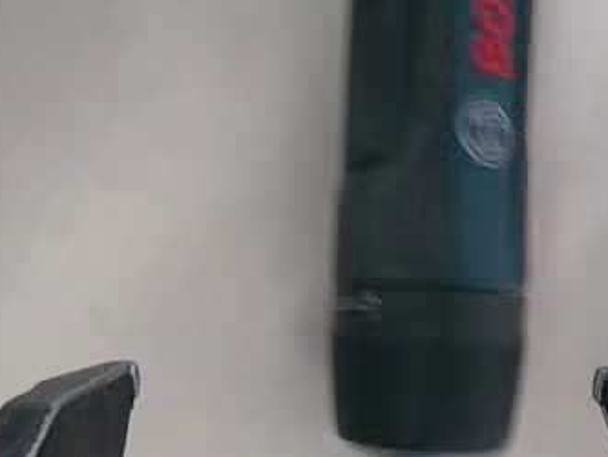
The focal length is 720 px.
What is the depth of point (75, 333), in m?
0.166
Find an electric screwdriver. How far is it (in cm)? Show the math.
Location: (429, 262)
Opposite edges: (336, 285), (522, 292)
Size in the image = sqrt((522 - 336)**2 + (292 - 285)**2) = 186 px
Actual size ~ 3.7 cm
Depth = focal length * actual size / size in the image = 720 * 3.7 / 186 = 14.3 cm
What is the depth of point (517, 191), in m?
0.138
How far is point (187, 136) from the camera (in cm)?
16.4
